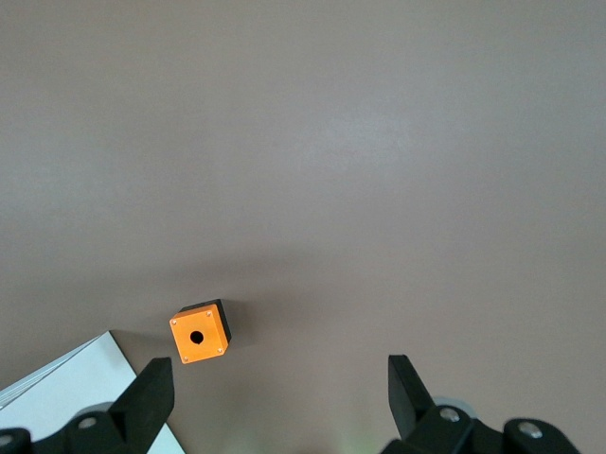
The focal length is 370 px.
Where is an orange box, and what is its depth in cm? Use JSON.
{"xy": [201, 328], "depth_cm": 58.7}
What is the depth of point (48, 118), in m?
0.613
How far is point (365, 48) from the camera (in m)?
0.593
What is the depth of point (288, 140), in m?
0.612
